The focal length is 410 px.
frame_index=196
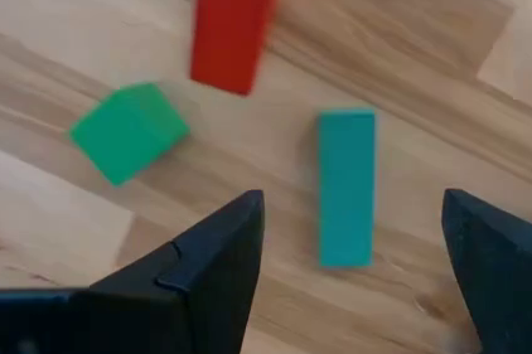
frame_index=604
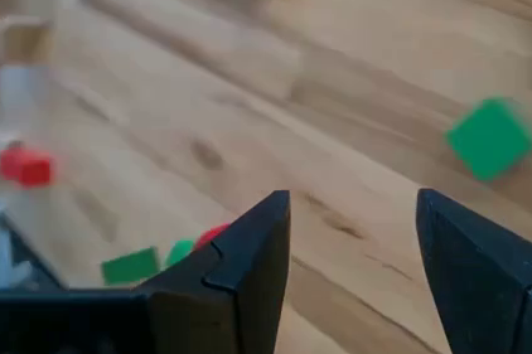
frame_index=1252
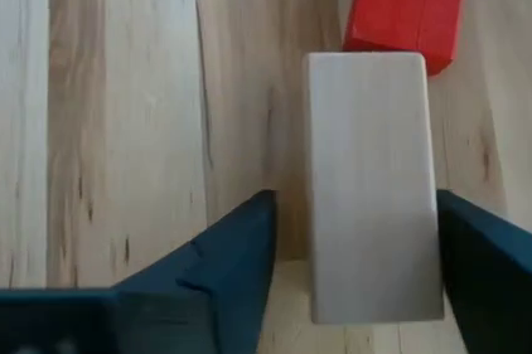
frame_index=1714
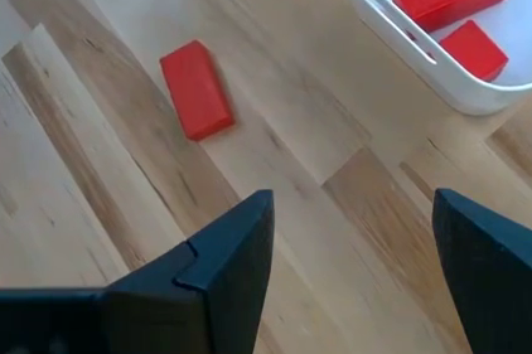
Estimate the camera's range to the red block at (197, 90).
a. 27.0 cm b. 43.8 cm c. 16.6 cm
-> a
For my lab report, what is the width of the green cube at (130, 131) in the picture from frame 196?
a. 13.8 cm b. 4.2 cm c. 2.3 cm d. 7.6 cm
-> b
